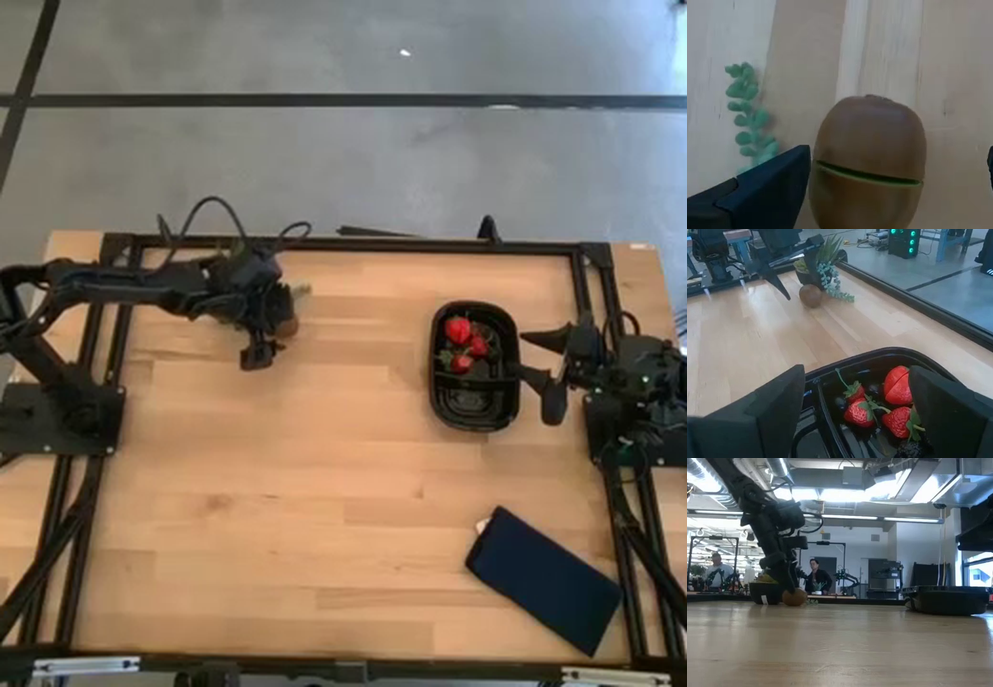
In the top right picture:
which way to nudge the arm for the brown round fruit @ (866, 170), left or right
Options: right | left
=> left
